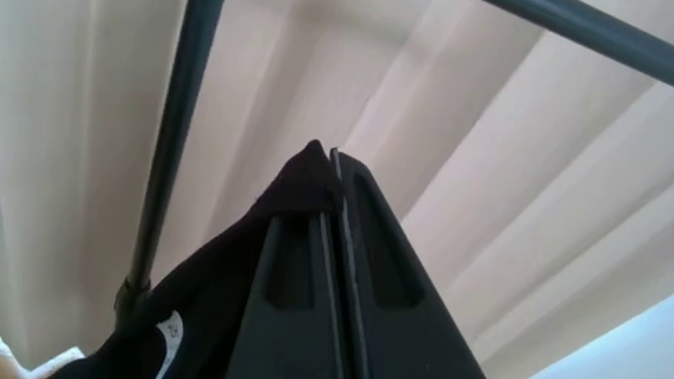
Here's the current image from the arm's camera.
I'm trying to figure out how much farther back the surface at (173, 250) is than the surface at (208, 179). Any idea in centimetres? Leave out the unit.
12
I'm trying to figure out how much farther back the surface at (561, 244) is than the surface at (122, 186). Any idea in centimetres? Leave out the unit.
28
I'm trying to figure out how much farther back the surface at (659, 276) is than the surface at (323, 32). Any idea in centimetres? Leave out the unit.
37
